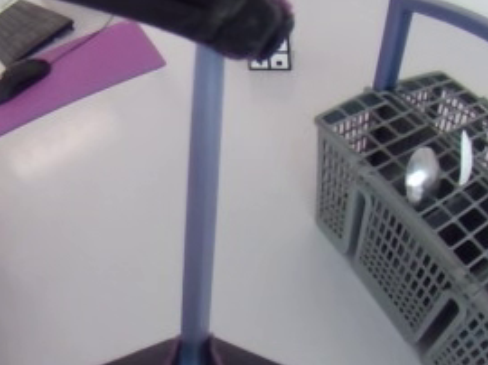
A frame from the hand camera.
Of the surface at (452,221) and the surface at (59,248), the surface at (59,248) is lower.
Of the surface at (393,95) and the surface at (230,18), the surface at (230,18) is higher.
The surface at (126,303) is 0.00 m above the table.
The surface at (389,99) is 0.12 m above the table.
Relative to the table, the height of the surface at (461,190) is 0.12 m.
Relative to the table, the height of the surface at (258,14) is 0.28 m.
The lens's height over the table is 0.31 m.
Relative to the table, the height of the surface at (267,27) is 0.28 m.
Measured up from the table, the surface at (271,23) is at 0.28 m.
